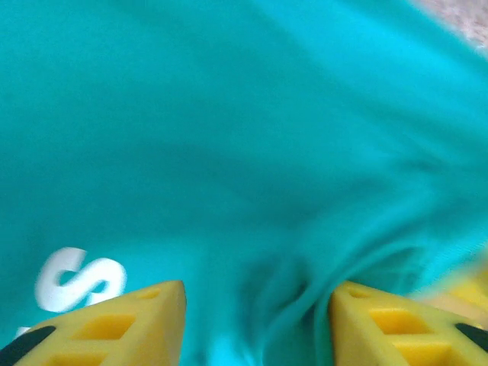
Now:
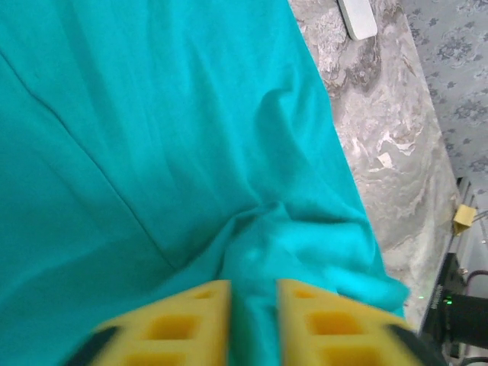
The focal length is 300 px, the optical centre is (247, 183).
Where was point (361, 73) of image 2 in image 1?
out of view
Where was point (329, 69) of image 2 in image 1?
out of view
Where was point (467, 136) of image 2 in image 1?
out of view
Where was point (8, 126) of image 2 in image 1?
out of view
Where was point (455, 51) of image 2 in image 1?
out of view
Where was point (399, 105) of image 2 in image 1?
[458, 9]
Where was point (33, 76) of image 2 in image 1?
out of view
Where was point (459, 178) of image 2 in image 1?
out of view
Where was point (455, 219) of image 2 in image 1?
out of view
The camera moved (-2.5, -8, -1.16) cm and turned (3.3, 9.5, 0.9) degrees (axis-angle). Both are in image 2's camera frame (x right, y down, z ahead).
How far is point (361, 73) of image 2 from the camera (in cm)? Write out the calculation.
Same point in image 1: out of view, so can't triangulate
Estimated depth ~ 34.0 cm
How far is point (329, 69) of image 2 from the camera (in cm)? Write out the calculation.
Same point in image 1: out of view, so can't triangulate
Estimated depth ~ 29.6 cm
